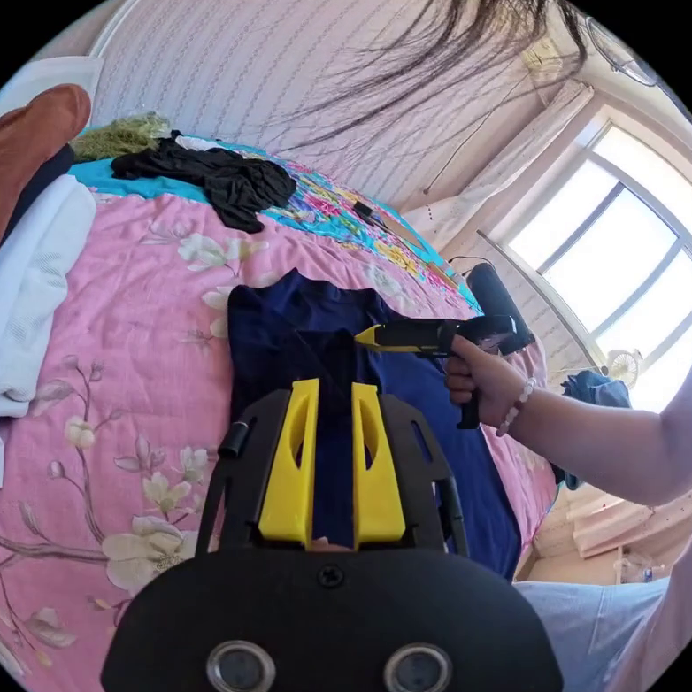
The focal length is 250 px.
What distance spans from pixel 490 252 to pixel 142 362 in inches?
84.60

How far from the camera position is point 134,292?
23.2 centimetres

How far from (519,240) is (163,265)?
7.604 ft

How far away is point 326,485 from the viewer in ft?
0.70

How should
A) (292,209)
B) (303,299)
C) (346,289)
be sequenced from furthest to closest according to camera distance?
(292,209)
(346,289)
(303,299)

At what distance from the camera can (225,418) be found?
0.21 metres

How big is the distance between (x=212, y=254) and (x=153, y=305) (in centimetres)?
14.9

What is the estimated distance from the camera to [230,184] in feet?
1.76

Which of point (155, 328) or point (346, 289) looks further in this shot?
point (346, 289)

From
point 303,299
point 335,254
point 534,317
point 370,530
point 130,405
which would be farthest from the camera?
point 534,317

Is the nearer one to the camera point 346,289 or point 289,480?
point 289,480

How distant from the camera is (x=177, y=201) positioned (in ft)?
1.31

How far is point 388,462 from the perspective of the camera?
0.07 metres

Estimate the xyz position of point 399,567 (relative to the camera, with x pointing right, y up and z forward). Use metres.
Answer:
(0.013, -0.049, 0.041)

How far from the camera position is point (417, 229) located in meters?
1.80

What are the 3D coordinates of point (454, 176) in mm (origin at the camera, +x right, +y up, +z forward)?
(869, 1397, 1680)

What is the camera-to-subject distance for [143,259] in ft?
0.87

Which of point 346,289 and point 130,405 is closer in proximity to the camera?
point 130,405

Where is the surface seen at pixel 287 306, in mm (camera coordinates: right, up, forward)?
(-86, 59, 360)

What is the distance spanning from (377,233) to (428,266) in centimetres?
30.8

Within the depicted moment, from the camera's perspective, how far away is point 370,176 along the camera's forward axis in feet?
5.19

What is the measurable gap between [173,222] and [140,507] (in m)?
0.43

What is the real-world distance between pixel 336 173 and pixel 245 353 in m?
1.73
